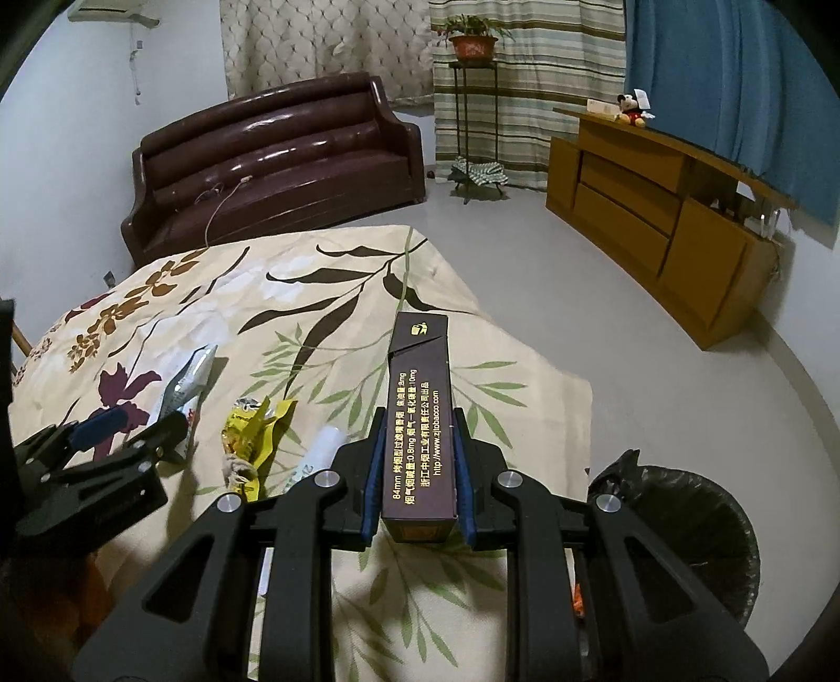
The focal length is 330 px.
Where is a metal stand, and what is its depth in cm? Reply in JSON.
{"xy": [475, 65], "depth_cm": 144.0}
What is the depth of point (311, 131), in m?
1.84
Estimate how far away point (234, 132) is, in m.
1.58
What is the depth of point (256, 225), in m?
1.53
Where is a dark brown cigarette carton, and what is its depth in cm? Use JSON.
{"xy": [420, 419], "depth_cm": 10.5}
